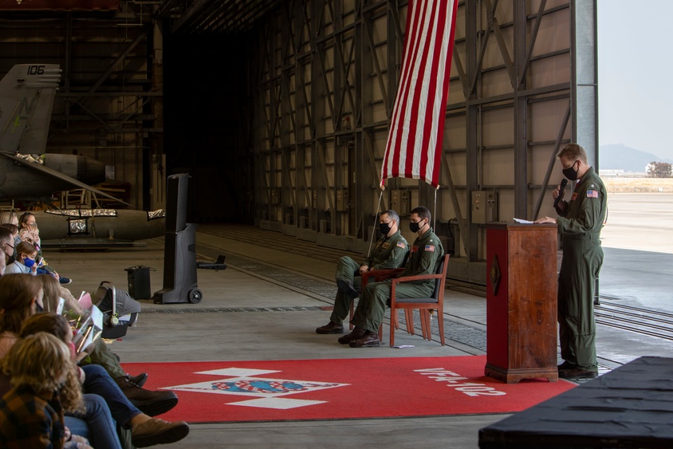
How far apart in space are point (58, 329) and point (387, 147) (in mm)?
6969

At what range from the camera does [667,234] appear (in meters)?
21.9

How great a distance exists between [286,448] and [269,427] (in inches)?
19.1

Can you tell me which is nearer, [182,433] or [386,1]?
[182,433]

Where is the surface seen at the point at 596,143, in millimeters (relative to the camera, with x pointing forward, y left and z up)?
(10416, -3113, 976)

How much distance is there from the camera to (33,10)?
27430 mm

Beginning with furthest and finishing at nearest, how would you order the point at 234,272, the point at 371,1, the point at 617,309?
the point at 371,1 → the point at 234,272 → the point at 617,309

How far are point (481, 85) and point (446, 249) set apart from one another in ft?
9.33

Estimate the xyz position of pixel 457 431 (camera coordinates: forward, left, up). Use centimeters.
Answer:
(499, -69, -118)

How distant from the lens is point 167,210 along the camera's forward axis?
35.7 ft

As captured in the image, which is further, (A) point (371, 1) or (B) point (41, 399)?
(A) point (371, 1)

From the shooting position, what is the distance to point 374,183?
18.4m

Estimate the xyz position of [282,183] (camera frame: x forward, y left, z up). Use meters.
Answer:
(27.01, 1.66, 1.28)

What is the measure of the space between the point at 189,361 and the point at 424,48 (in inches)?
166

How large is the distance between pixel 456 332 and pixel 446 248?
600 cm

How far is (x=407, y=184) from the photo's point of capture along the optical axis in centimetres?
1666

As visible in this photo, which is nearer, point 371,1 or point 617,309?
point 617,309

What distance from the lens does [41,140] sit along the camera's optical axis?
20.8m

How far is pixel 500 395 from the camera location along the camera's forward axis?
5.87 metres

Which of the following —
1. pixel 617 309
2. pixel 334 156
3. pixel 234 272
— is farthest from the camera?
pixel 334 156

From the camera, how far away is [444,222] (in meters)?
14.9

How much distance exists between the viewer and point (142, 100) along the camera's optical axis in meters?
31.1

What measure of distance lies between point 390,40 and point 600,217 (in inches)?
423
